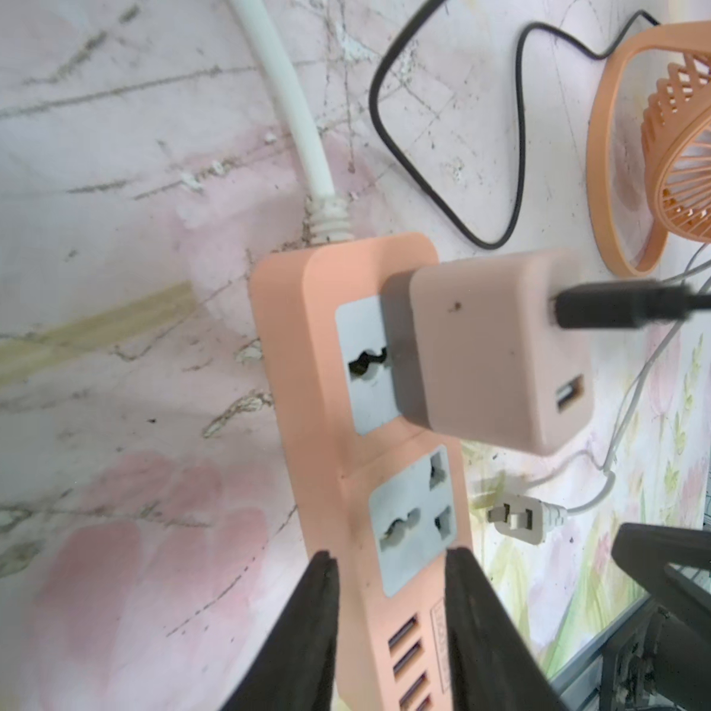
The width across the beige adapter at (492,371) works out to 0.048 meters.
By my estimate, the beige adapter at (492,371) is 0.083 meters from the camera.
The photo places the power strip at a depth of 0.111 meters.
